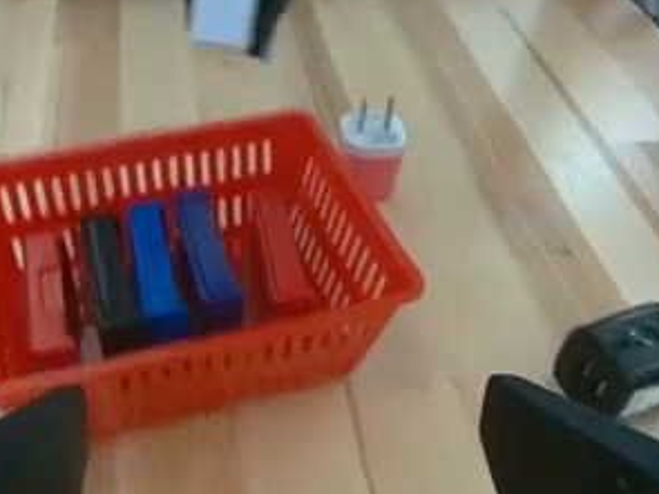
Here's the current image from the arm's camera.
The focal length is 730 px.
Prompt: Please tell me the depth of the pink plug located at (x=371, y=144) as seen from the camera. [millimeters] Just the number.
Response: 351

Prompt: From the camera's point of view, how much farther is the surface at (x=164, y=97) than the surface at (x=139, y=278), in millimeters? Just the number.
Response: 153

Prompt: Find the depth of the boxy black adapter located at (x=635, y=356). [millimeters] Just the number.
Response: 272

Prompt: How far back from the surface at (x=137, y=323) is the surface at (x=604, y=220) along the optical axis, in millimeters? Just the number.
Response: 127

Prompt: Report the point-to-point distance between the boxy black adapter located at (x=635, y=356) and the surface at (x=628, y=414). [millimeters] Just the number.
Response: 25

